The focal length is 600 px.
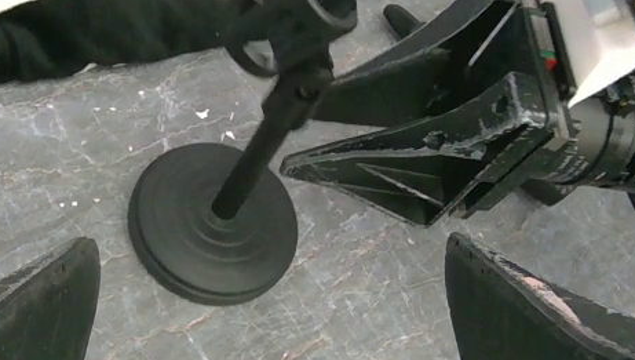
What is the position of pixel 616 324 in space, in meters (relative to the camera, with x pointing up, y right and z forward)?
(-0.022, 0.045, 0.093)

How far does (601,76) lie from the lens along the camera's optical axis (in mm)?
225

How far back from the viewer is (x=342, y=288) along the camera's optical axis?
41.2cm

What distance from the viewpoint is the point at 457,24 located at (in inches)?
10.46

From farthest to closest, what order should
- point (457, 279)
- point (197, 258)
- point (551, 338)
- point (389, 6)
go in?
1. point (389, 6)
2. point (197, 258)
3. point (457, 279)
4. point (551, 338)

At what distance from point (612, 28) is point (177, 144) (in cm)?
28.1

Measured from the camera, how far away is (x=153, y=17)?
0.412 m

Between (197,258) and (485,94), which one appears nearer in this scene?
(485,94)

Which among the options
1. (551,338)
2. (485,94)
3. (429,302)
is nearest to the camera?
(551,338)

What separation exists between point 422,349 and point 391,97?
0.653ft

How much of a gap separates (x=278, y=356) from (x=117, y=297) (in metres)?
0.105

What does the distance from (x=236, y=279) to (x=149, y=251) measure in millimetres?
55

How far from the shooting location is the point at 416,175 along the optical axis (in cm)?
28.3

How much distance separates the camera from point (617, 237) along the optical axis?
577mm

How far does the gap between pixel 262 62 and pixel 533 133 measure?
0.364ft

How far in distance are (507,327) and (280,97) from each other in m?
0.178

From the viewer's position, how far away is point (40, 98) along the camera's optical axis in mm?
378

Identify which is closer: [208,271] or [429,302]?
[208,271]

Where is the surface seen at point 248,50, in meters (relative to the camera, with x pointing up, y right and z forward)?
(0.055, -0.030, 0.252)

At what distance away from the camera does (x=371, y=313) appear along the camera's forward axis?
16.26 inches

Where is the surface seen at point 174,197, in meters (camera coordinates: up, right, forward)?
(-0.011, -0.090, 0.368)

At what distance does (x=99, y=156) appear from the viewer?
0.377 meters

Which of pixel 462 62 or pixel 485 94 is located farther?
pixel 462 62
